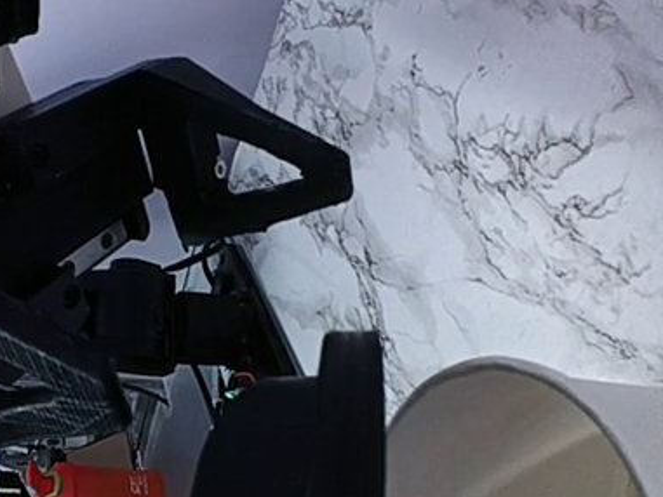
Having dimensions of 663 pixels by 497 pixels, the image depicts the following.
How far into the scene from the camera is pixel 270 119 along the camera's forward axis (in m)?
0.169

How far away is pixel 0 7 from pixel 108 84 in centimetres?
4.9

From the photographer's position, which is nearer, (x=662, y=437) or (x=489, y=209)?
(x=662, y=437)

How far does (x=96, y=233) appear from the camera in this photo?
18.9 cm

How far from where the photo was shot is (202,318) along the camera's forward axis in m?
0.472

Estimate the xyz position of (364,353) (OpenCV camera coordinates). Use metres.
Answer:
(0.005, 0.015, 0.083)

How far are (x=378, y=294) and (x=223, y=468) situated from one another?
0.276 metres

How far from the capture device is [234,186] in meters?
0.598

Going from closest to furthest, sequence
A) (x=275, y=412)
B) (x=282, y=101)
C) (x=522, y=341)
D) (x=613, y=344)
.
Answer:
(x=275, y=412) → (x=613, y=344) → (x=522, y=341) → (x=282, y=101)

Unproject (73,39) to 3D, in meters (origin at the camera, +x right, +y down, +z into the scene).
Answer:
(-0.248, -0.209, 0.527)

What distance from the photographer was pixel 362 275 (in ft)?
1.205

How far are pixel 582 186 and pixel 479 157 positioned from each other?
67 mm

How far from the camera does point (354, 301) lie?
371 millimetres

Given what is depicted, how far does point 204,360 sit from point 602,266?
34.7cm

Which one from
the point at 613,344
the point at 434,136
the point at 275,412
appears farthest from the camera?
the point at 434,136

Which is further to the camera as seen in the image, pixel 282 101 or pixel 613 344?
pixel 282 101

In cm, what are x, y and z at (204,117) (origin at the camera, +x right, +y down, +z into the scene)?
(-3.9, -4.1, 17.9)

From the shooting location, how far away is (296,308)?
44.2 centimetres

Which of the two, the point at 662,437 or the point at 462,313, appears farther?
the point at 462,313

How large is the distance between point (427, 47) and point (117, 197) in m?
0.210

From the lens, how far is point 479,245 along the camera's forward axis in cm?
27.8

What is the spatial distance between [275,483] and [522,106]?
0.751 ft

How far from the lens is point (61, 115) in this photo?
161mm
